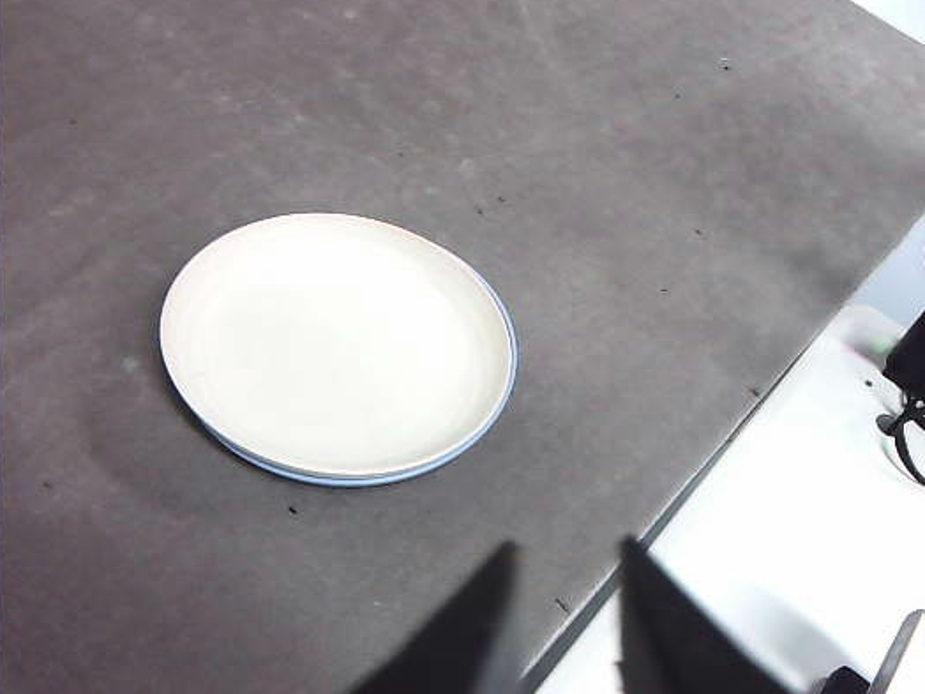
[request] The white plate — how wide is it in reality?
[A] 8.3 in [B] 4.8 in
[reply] [A] 8.3 in
